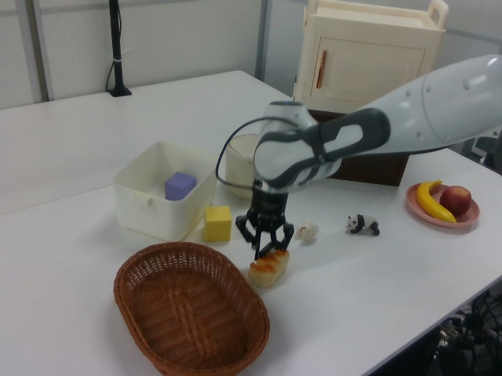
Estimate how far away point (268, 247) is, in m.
1.03
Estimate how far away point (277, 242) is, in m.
1.03
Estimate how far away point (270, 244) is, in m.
1.03
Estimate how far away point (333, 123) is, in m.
0.73
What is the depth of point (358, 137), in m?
0.70
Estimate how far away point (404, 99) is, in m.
0.68
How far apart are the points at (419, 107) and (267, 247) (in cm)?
48.2
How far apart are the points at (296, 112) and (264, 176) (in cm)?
15.3
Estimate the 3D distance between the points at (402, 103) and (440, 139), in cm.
7.3
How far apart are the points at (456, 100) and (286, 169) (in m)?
0.28
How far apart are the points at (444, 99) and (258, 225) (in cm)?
48.1
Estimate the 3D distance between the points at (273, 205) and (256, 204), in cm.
3.5
